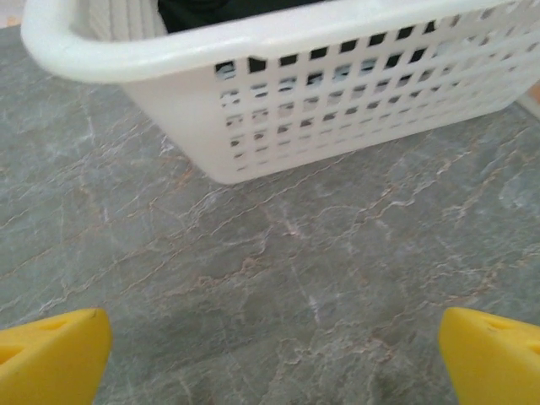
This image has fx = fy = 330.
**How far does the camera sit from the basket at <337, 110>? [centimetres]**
14.1 centimetres

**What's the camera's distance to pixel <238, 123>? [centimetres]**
13.1 centimetres

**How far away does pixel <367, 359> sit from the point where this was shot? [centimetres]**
13.3 centimetres

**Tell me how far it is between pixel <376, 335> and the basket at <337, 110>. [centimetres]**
9.7 centimetres

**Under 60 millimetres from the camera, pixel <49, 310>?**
no

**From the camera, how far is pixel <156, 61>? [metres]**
0.081 metres

